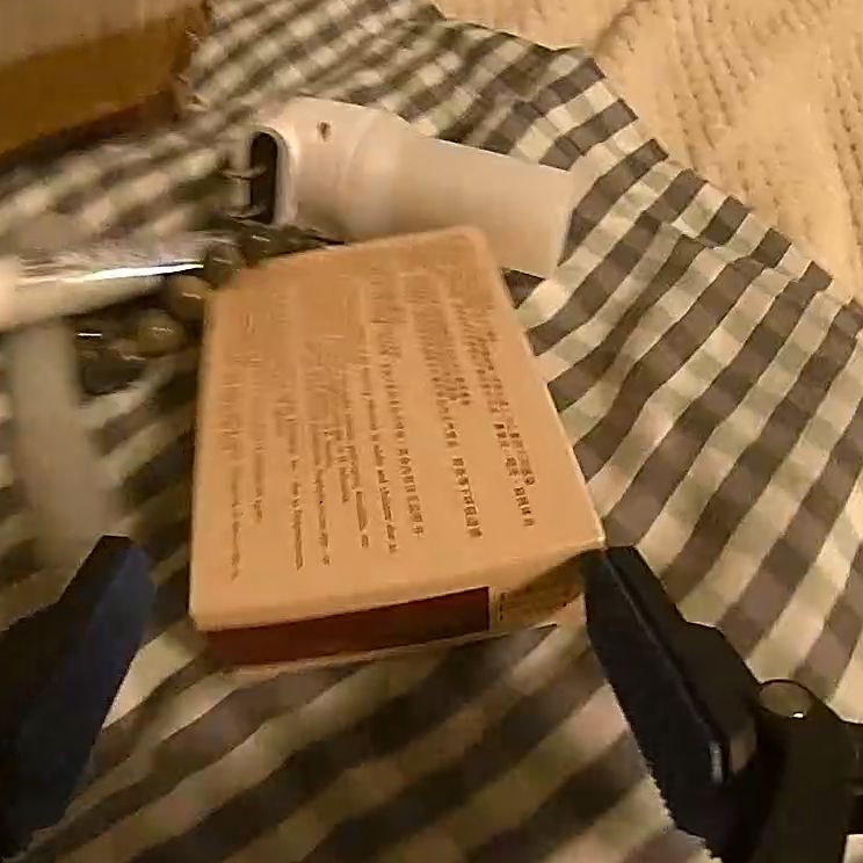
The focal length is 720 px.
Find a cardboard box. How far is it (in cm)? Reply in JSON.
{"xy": [386, 491], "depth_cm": 12.9}
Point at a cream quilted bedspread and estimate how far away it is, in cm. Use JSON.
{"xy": [799, 45], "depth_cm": 26.8}
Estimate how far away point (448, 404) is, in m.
0.143
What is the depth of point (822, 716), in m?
0.065
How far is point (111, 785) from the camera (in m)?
0.124
